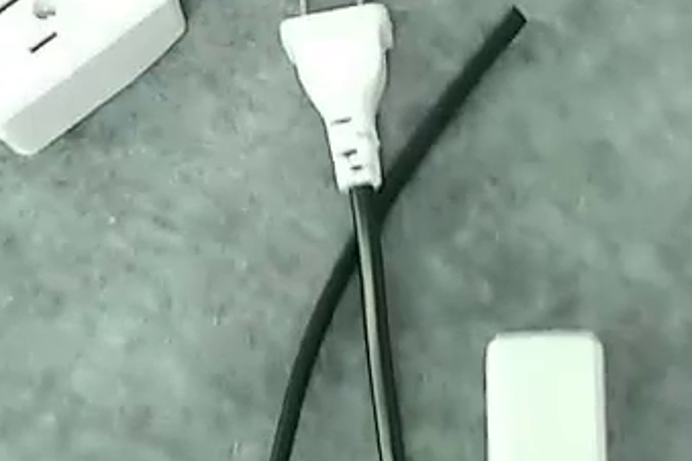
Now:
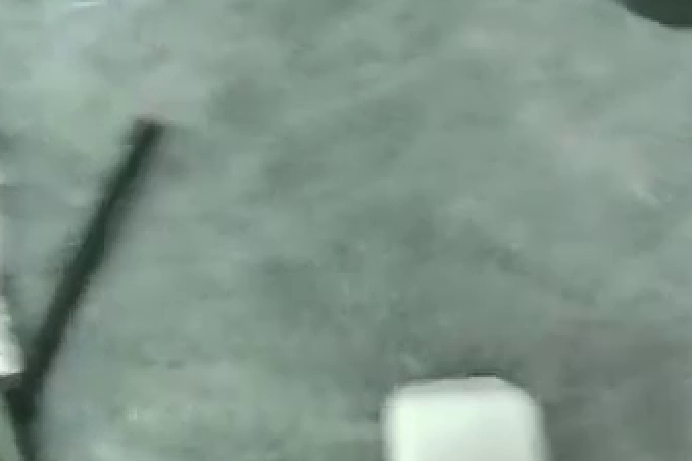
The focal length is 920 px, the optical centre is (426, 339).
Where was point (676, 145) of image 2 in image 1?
out of view
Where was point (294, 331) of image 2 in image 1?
[600, 197]
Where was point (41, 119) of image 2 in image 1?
[428, 5]
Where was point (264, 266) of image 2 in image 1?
[584, 142]
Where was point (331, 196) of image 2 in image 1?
[648, 95]
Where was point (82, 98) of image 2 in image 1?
out of view
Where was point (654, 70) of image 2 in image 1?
out of view
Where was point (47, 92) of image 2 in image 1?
out of view
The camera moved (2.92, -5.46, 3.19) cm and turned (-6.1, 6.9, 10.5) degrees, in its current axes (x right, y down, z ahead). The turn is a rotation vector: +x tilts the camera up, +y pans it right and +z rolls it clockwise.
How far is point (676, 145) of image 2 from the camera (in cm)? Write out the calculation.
Same point in image 1: out of view, so can't triangulate
Depth by eye: about 16.8 cm
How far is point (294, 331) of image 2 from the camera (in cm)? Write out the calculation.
Same point in image 1: (600, 197)
Lens distortion: small
Without the rotation = (600, 197) rotated by (6.1, -6.9, -10.5) degrees = (453, 78)
Shift in y = 78 - 331 = -253 px
Pixels from centre = 78 - 339 = -261 px
Depth = (focal length * move down - pixels from centre * move ahead) / shift = (920 * (-5.46) - (-261) * 3.19) / (-253) = (-5023.2 - (-832.59)) / (-253) = -4190.61 / (-253) = 16.6 cm
